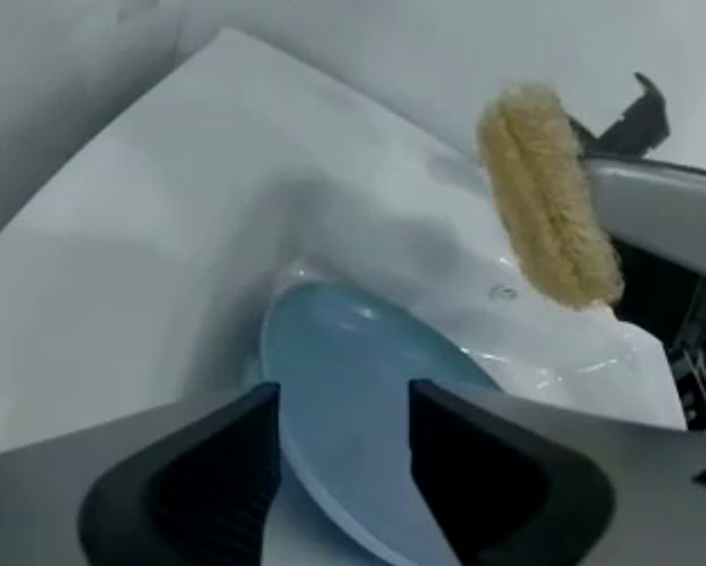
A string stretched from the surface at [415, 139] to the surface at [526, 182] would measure 22.5 cm.
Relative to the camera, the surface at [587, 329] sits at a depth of 38.4 cm.
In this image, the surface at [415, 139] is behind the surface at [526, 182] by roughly 19.9 cm.
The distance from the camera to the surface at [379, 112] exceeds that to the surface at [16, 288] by 19.6 cm.
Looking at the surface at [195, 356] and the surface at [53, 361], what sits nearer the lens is the surface at [53, 361].
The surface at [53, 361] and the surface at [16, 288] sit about 3.4 cm from each other.
